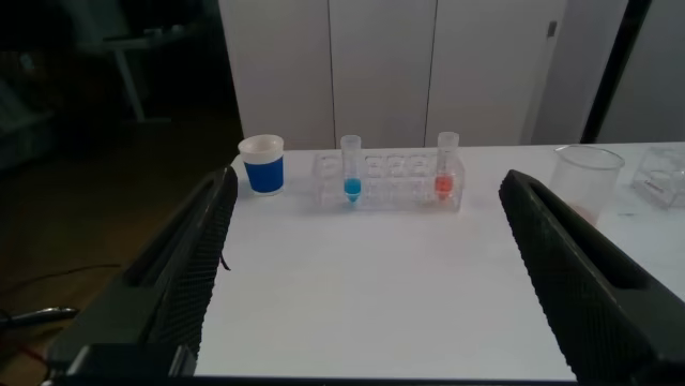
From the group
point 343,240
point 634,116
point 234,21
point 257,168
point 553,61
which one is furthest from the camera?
point 634,116

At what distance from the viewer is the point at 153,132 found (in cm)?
307.0

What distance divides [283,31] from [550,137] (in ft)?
3.677

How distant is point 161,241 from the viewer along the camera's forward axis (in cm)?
8.4

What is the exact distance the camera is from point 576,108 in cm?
128.9

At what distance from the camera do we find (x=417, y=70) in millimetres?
1373

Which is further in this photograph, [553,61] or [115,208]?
[115,208]

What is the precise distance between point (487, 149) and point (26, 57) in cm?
348.0

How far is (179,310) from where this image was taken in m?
0.077

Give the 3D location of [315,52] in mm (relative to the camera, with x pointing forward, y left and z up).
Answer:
(1331, 81, 539)

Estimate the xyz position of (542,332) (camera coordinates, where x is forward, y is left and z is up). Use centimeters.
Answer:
(36.4, -21.9, -14.9)

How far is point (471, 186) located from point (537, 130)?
3.284ft

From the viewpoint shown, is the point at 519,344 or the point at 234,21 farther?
the point at 234,21

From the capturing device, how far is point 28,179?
2435 mm

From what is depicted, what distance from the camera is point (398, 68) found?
137.5 cm

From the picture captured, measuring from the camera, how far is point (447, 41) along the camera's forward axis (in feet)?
4.174

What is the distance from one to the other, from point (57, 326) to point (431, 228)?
149.2cm

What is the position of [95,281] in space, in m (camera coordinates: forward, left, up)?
(1.539, 1.078, -0.400)

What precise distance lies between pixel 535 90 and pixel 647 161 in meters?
0.659

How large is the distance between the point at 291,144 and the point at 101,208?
4.544 feet

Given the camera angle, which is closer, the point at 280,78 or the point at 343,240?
the point at 343,240

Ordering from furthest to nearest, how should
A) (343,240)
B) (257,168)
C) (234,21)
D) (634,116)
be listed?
(634,116)
(234,21)
(257,168)
(343,240)

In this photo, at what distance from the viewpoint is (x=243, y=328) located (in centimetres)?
38.8
